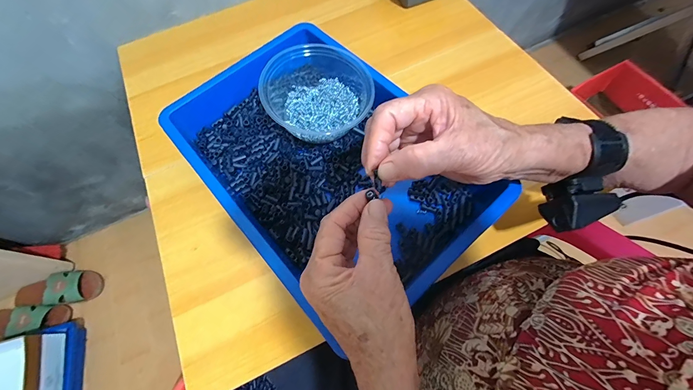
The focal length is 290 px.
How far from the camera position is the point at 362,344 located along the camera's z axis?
179mm

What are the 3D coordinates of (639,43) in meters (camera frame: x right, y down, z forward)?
(0.938, -0.484, 0.940)

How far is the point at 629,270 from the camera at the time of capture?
0.779ft

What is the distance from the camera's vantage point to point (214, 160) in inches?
15.08

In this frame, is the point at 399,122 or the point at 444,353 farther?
the point at 444,353

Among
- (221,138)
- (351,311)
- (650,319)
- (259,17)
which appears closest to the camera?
(351,311)

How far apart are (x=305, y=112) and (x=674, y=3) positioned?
155.6 centimetres

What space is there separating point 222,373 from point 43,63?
0.598 meters

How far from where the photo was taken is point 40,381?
67.2cm

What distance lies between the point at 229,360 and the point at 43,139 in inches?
25.61

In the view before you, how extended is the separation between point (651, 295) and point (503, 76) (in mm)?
345

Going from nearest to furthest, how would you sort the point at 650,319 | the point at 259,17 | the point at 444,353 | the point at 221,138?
the point at 650,319 < the point at 444,353 < the point at 221,138 < the point at 259,17

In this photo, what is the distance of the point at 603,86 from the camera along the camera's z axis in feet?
2.763

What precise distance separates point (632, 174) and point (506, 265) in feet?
0.517

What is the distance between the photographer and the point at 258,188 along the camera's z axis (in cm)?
36.3

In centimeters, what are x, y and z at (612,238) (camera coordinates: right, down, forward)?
(31.3, 5.1, 34.7)

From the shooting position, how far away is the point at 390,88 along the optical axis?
1.189 ft

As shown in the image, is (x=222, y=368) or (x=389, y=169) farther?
(x=222, y=368)

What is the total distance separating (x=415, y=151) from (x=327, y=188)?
0.187m

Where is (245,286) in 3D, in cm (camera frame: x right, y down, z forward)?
(-11.6, 10.5, 33.8)

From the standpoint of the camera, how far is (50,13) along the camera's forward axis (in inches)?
18.25

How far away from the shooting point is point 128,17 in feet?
1.656

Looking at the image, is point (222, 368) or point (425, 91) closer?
point (425, 91)
